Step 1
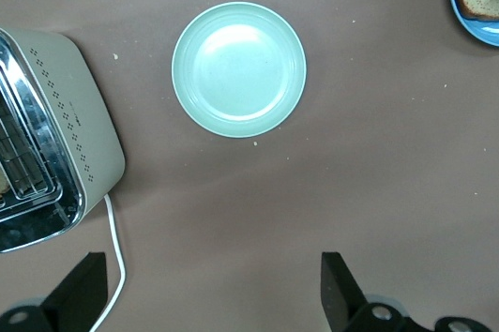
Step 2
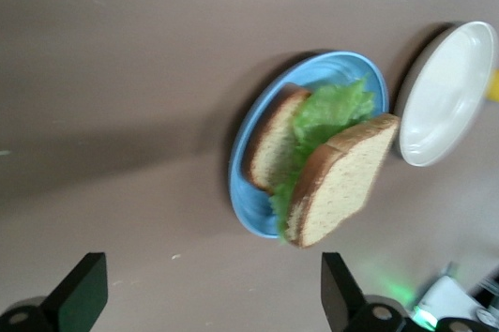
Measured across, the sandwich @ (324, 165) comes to 13.2 cm.
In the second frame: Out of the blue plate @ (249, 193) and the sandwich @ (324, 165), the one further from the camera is the blue plate.
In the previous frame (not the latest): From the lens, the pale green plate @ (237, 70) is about 55.1 cm away.
